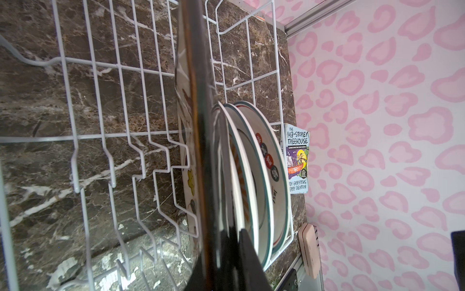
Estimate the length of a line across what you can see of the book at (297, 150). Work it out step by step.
Actual size: about 19.9 cm
Opposite edges: (296, 127), (299, 193)
Apparent size = sqrt((299 - 296)^2 + (193 - 127)^2) = 66 px
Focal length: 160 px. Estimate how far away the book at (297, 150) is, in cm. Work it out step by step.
Distance = focal length * actual size / apparent size = 160 * 19.9 / 66 = 48.2 cm
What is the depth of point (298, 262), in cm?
55.1
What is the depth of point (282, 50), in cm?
53.8
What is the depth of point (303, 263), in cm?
57.4
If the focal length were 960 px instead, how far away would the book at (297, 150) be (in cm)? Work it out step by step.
Distance = focal length * actual size / apparent size = 960 * 19.9 / 66 = 289.5 cm
